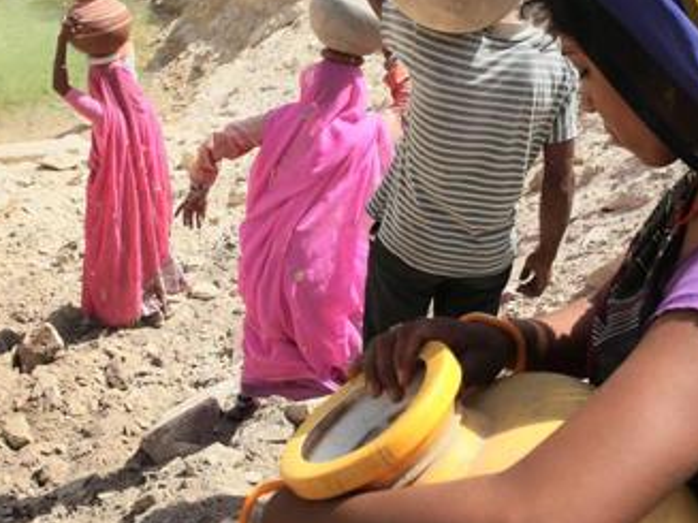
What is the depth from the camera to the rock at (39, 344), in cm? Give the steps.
Opposite edges: (14, 365), (60, 333)
True size across the line of sight ≈ 24.0 cm
Size in pixels = √((60 − 14)² + (365 − 333)²) = 56 px
Focal length ≈ 1140 px
Distance = focal length × true size ÷ size in pixels = 1140 × 24.0 ÷ 56 = 488.6 cm
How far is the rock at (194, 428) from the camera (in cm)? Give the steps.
Opposite edges: (139, 453), (238, 387)
True size across the line of sight ≈ 40.6 cm
Size in pixels = √((238 − 139)² + (453 − 387)²) = 119 px
Distance = focal length × true size ÷ size in pixels = 1140 × 40.6 ÷ 119 = 388.9 cm
